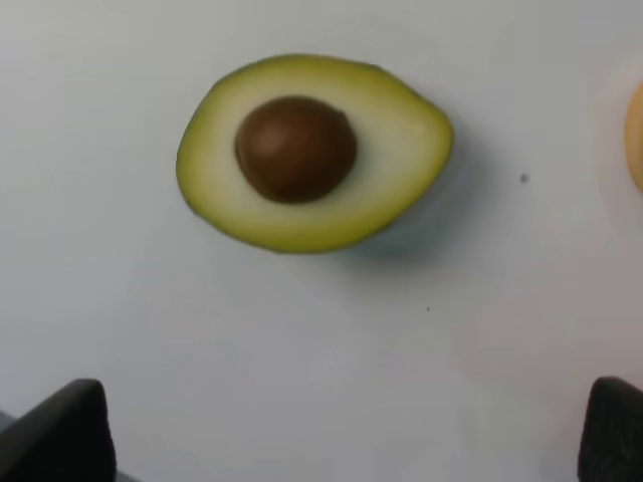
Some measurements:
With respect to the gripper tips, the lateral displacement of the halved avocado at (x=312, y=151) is 0.6cm to the left.
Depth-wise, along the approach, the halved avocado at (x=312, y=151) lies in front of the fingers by 7.7cm.
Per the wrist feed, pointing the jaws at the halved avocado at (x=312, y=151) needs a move up.
